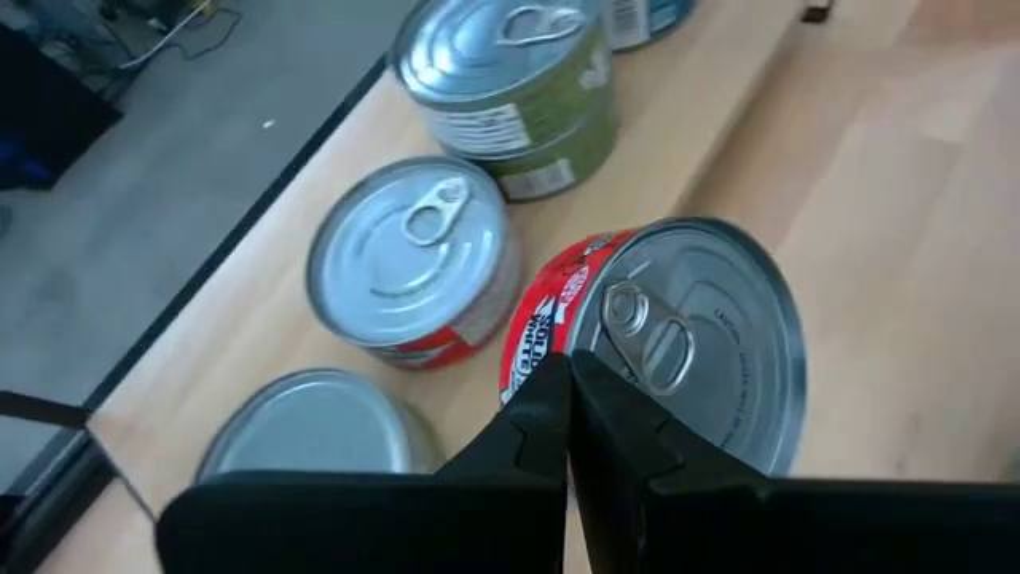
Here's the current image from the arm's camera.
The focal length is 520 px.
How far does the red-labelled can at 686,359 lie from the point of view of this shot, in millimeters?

I'd say 131 mm.

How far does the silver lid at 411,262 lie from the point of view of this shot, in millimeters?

I'd say 197 mm.

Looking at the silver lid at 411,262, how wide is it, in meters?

That'd be about 0.083 m.

